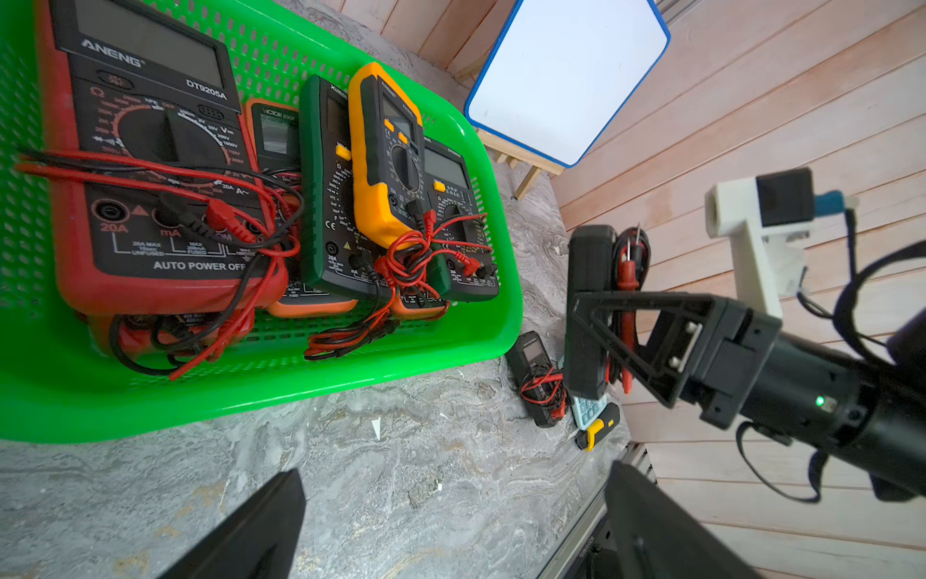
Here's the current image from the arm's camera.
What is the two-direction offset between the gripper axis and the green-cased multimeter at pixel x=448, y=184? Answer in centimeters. Left: 0.6 cm, then up: 3.5 cm
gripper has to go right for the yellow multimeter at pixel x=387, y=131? No
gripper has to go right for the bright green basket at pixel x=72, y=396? No
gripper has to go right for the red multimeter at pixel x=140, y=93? No
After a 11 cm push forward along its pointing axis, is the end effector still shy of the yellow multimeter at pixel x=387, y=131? Yes
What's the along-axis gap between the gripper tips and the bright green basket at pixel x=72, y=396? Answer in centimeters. 3.7 cm
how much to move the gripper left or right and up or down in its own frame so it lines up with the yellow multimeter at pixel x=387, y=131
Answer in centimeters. Left: 5.1 cm, then up: 8.1 cm
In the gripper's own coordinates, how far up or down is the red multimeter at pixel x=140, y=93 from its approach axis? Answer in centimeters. Up: 10.0 cm
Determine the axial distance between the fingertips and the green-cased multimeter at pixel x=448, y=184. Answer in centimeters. 27.7 cm
